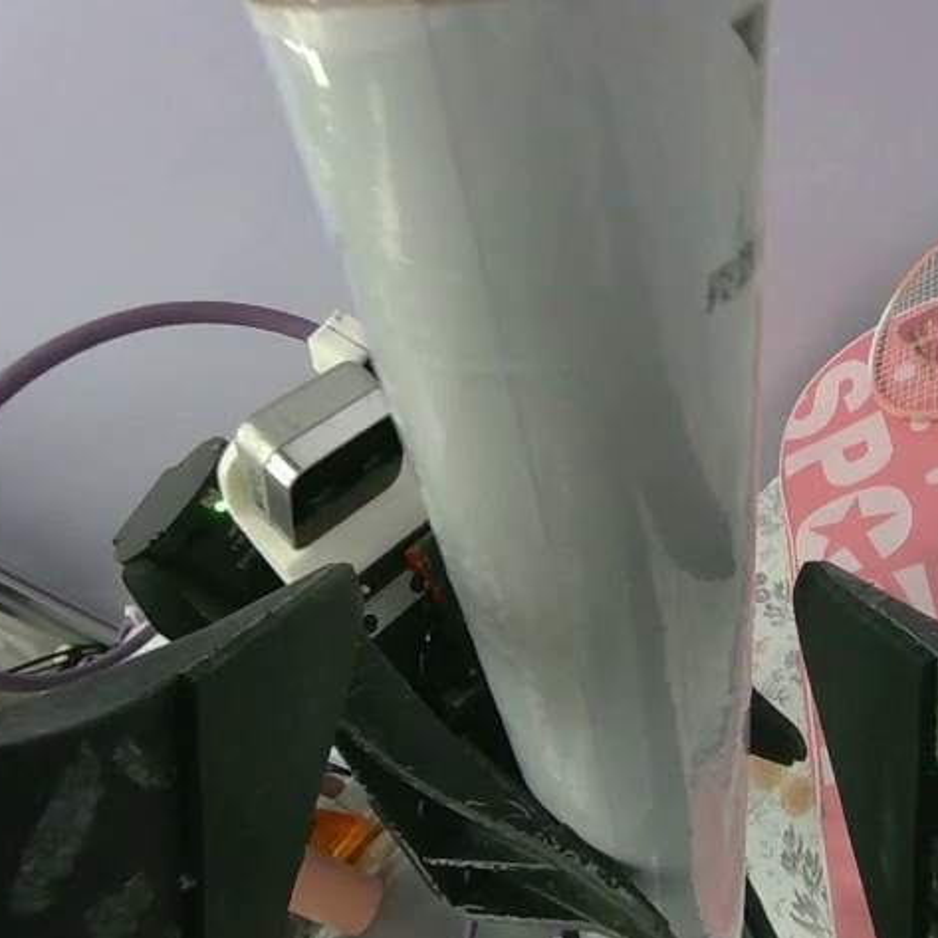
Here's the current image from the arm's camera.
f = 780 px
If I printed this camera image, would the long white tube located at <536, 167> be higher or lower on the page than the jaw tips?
Higher.

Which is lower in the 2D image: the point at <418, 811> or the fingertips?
The point at <418, 811>.

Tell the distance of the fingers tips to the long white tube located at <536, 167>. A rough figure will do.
3 in.

